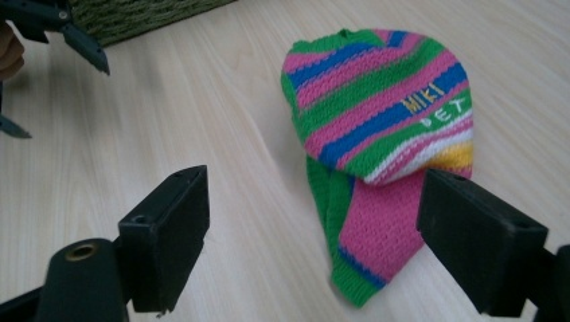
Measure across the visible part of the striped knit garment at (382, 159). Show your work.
Actual span ~ 11.6 cm
Edges: (310, 178), (471, 136)
Apparent span = sqrt((471 - 310)**2 + (178 - 136)**2) = 166 px
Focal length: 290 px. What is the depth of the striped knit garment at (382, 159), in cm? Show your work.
Depth = focal length * actual span / apparent span = 290 * 11.6 / 166 = 20.3 cm
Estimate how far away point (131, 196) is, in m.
0.239
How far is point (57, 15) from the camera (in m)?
0.232
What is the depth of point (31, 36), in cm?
23.9
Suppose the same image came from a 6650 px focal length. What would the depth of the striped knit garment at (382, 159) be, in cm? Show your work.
Depth = focal length * actual span / apparent span = 6650 * 11.6 / 166 = 464.7 cm
